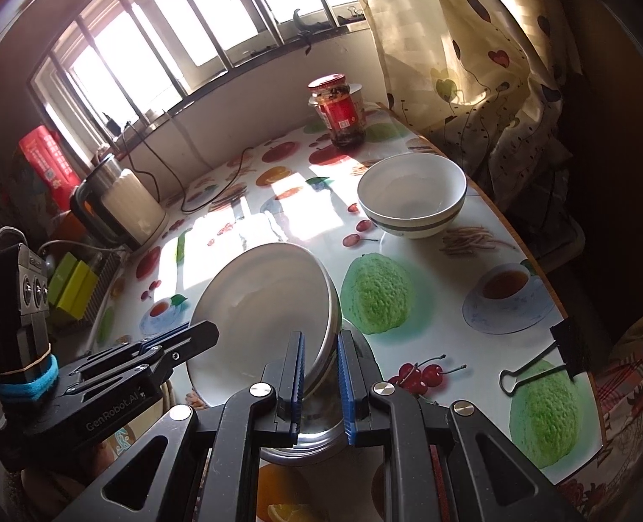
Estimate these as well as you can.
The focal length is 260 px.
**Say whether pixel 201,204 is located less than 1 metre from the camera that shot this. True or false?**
True

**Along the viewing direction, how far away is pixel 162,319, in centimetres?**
34.3 centimetres

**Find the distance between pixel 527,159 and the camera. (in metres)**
0.371 metres

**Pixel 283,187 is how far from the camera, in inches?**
17.2 inches

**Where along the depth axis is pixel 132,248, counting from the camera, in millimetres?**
507 millimetres

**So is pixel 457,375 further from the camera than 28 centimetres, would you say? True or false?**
False

